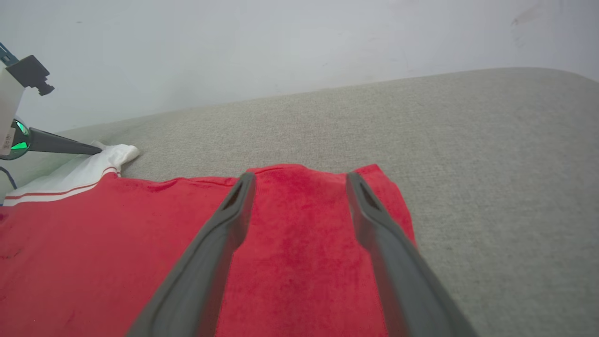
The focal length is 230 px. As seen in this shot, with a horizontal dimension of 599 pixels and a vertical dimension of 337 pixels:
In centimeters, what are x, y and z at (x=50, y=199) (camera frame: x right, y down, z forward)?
(-28.4, 3.7, 24.8)

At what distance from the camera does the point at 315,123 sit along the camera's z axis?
26.3 centimetres

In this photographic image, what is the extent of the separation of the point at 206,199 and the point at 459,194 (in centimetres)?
19.9

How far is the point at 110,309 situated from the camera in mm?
146

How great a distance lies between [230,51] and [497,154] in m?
0.467

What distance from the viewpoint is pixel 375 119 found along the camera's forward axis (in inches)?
9.72

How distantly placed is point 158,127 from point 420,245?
37.0 cm

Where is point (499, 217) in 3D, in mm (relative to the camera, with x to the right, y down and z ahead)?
(131, 34, 145)

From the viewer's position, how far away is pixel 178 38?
453 millimetres

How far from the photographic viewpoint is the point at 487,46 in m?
0.410

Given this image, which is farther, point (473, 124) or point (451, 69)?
point (451, 69)

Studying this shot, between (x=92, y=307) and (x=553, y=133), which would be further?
(x=553, y=133)

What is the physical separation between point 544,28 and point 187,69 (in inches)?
27.32

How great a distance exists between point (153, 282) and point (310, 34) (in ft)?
1.461

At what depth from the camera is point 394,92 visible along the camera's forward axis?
29.1cm

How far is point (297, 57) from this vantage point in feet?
1.502

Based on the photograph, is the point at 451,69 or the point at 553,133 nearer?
the point at 553,133

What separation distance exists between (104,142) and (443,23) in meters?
0.599

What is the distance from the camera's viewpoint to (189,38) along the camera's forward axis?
45.0 centimetres

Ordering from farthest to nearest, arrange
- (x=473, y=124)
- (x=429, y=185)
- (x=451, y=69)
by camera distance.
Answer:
(x=451, y=69)
(x=473, y=124)
(x=429, y=185)

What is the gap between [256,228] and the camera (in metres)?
0.158

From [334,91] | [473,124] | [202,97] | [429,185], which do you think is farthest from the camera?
[202,97]

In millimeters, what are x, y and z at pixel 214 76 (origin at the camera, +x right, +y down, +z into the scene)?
(-183, -199, 499)
